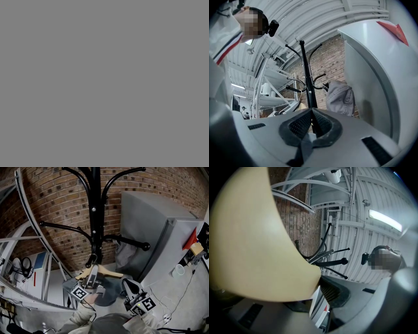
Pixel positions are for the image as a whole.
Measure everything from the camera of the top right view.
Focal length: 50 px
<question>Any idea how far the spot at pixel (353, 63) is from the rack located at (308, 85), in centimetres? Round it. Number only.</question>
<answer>30</answer>
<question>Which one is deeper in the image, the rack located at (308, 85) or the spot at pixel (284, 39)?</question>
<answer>spot at pixel (284, 39)</answer>
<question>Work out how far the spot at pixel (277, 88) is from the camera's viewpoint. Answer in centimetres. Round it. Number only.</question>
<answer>127</answer>
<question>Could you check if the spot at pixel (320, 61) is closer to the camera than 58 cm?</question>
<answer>Nope.</answer>
